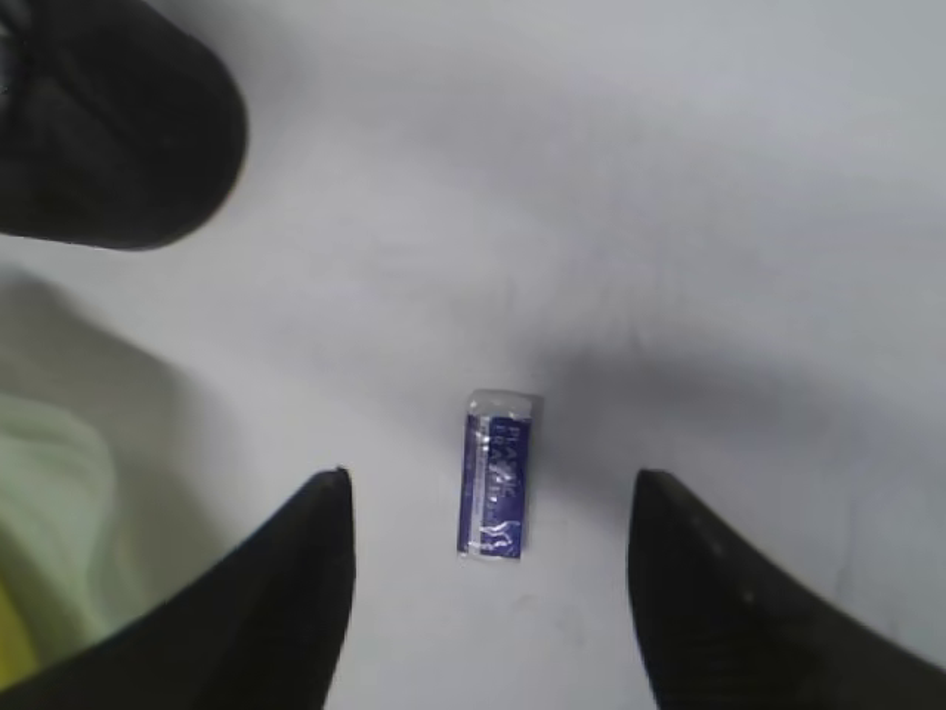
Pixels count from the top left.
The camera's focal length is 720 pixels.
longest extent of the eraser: 5.4cm
